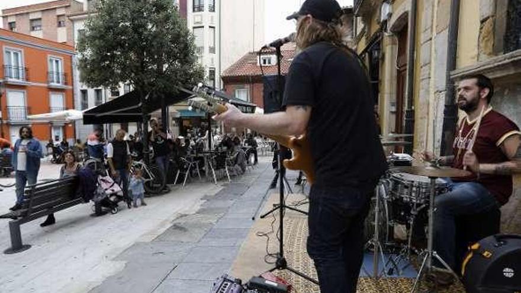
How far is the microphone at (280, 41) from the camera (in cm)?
375.4
